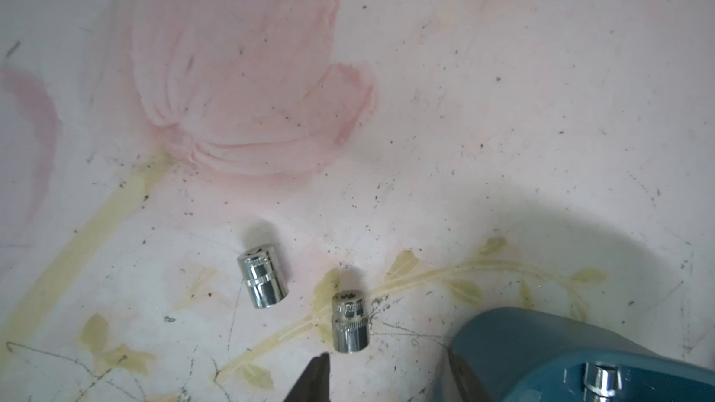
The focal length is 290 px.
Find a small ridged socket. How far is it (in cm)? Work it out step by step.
Location: (351, 333)
Endpoints: (332, 322), (367, 321)
Size in the image = sqrt((367 - 332)**2 + (322 - 321)**2) = 35 px
Physical size ~ 1.9 cm
Depth = focal length * physical size / size in the image = 290 * 1.9 / 35 = 15.7 cm
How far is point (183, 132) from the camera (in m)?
0.141
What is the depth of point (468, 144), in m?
0.168
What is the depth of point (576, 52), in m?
0.173
